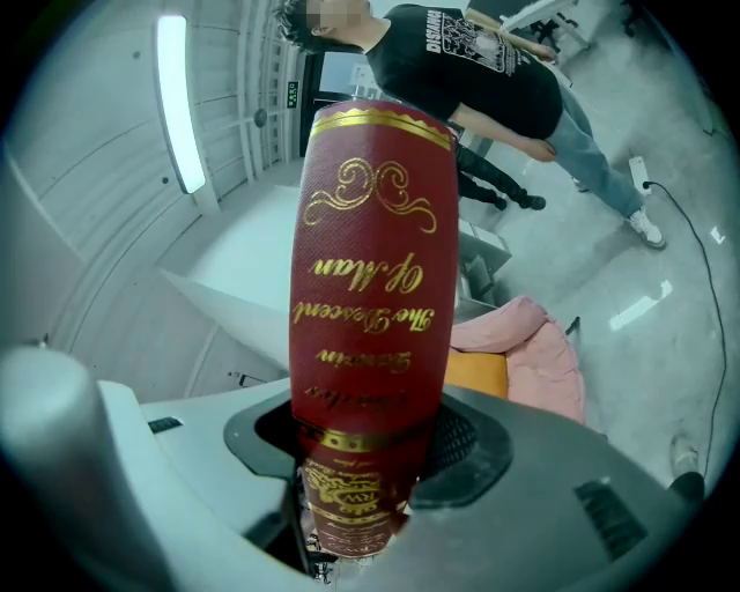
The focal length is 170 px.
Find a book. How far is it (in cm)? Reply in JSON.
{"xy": [370, 289], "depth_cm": 4.8}
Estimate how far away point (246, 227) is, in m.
1.275
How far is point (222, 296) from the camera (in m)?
1.015
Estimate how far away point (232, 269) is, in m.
1.045
